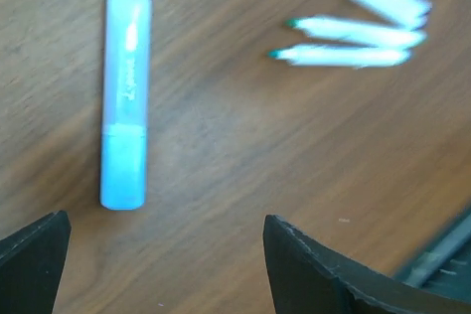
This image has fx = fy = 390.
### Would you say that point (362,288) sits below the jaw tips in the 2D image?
Yes.

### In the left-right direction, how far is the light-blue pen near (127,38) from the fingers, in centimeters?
Compared with the fingertips, the light-blue pen near (127,38) sits off to the side by 2.2cm to the left.

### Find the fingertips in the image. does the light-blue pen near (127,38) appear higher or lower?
In the image, the light-blue pen near (127,38) appears higher than the fingertips.

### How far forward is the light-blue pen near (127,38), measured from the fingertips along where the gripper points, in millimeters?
The approach-axis offset between the TCP and the light-blue pen near (127,38) is 100mm.

